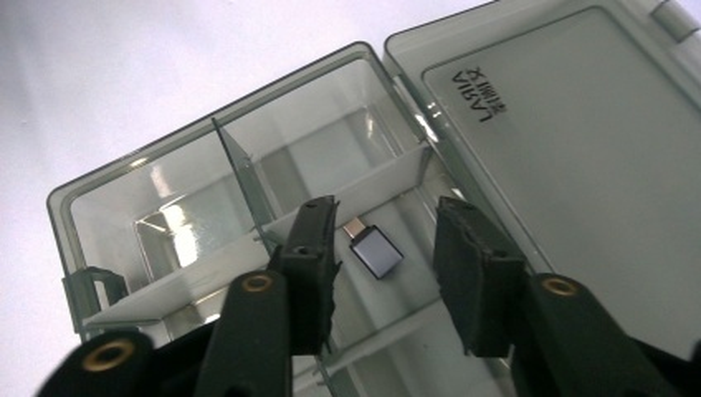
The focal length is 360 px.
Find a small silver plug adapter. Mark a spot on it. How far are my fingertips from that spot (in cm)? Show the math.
Where the fingertips would meet: pixel (378, 219), depth ≈ 11.2 cm
Small silver plug adapter: pixel (377, 253), depth ≈ 14.6 cm
Forward = object depth - fingertip depth = 14.6 - 11.2 = 3.4 cm
Right of the fingertips ≈ 0.2 cm
Down from the fingertips ≈ 1.6 cm
Distance = sqrt(forward^2 + right^2 + down^2) = sqrt(3.4^2 + 0.2^2 + 1.6^2) = 3.8 cm
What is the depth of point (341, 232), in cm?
15.6
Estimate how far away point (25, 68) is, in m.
0.20
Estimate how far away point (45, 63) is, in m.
0.20
